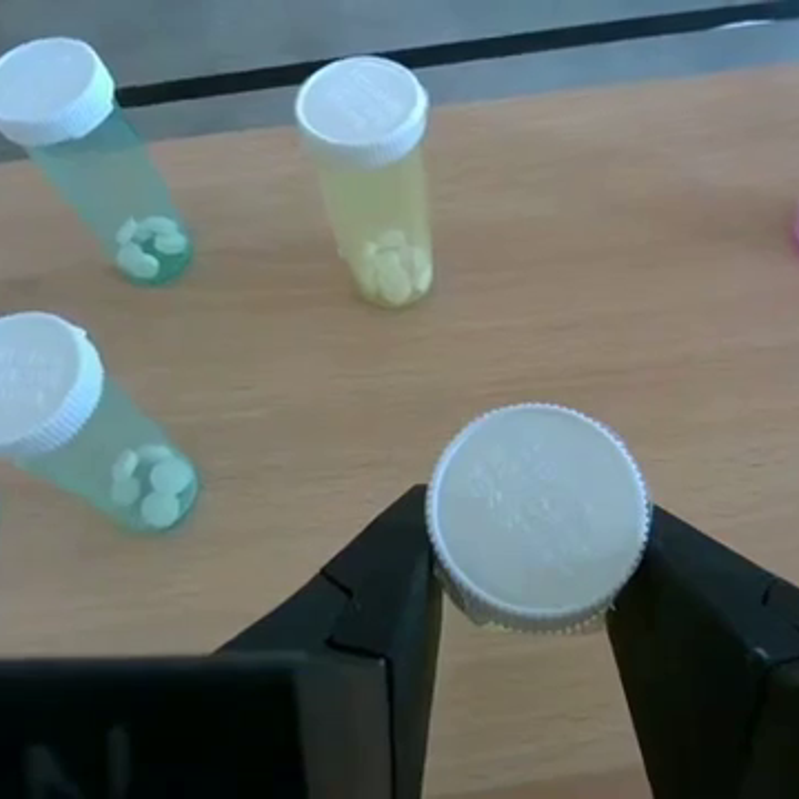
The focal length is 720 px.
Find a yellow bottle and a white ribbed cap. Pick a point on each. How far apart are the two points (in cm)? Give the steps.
Yellow bottle: pixel (365, 103), depth ~ 14.9 cm
White ribbed cap: pixel (47, 85), depth ~ 15.5 cm
Gap in the image plane ~ 7.0 cm
Depth gap = 15.5 - 14.9 = 0.6 cm
Total distance = sqrt(gap in the image plane**2 + depth gap**2) = sqrt(7.0**2 + 0.6**2) = 7.0 cm
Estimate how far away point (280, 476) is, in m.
0.177
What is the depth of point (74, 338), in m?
0.126
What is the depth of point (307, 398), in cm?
18.6
